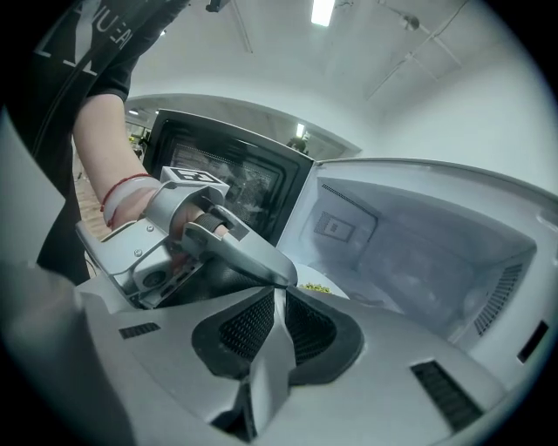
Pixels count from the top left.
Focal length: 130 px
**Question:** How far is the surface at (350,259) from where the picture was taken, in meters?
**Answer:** Approx. 0.361 m.

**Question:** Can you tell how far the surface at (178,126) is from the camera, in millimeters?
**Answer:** Approx. 189 mm.

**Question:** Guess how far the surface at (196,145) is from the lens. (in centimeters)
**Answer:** Approx. 20.9 cm.

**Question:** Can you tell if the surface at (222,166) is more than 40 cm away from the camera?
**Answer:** Nope.

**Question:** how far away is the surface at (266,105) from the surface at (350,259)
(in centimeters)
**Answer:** Approx. 246.1 cm.

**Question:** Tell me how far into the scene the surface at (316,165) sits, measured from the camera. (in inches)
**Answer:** Approx. 9.5 in.

